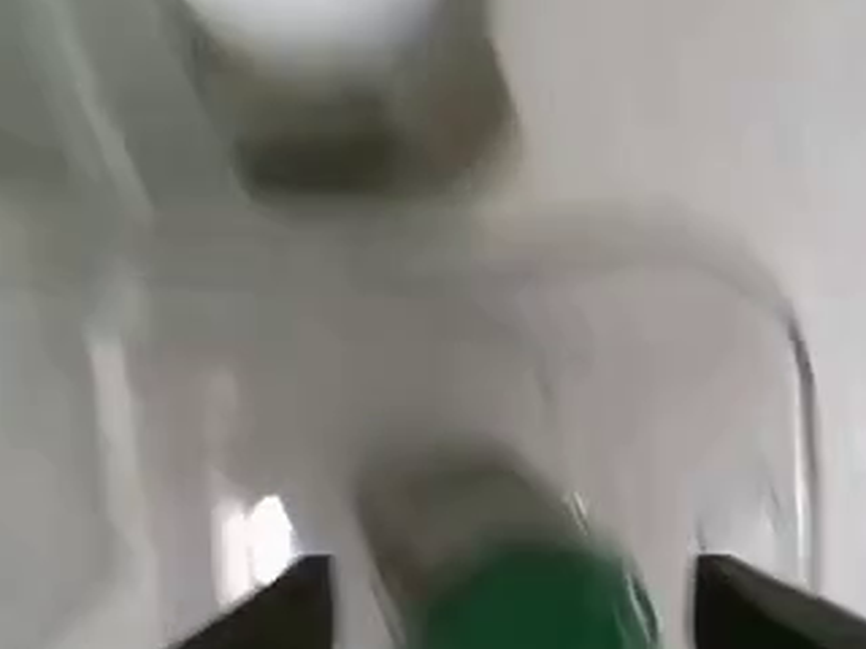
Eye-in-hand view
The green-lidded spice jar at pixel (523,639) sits 36 mm from the gripper's fingertips.
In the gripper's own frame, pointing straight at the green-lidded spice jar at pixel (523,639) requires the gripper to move down.
